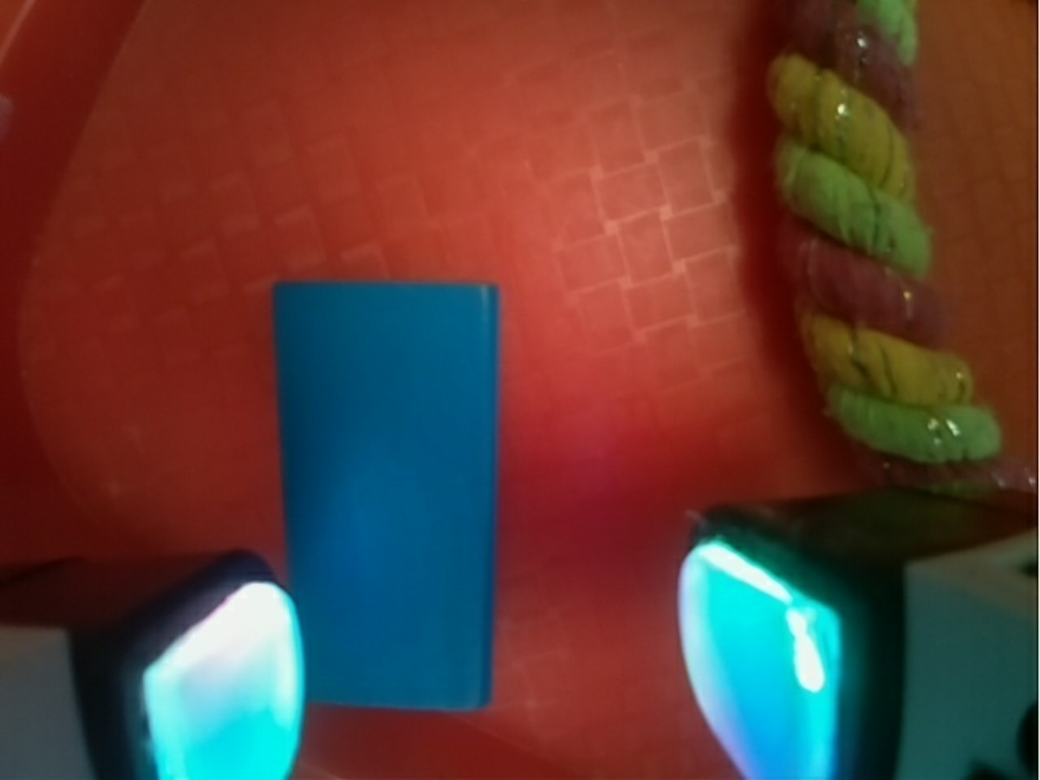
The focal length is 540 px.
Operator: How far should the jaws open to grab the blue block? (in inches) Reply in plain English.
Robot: About 1.2 inches, judging by the image.
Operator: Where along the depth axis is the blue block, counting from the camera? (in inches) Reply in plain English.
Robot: The blue block sits about 2.9 inches away.
